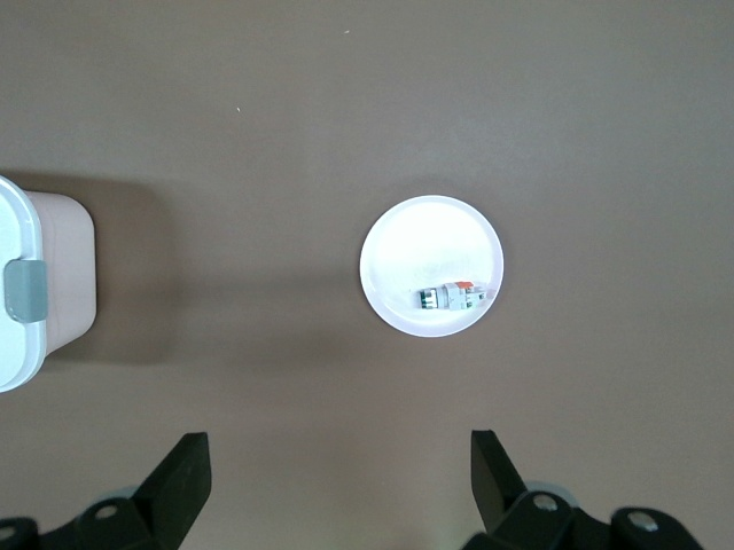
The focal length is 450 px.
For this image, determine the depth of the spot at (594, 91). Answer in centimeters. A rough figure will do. 55 centimetres.
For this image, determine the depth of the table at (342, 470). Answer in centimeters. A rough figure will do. 64 centimetres.
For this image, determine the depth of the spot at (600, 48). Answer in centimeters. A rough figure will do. 54 centimetres.
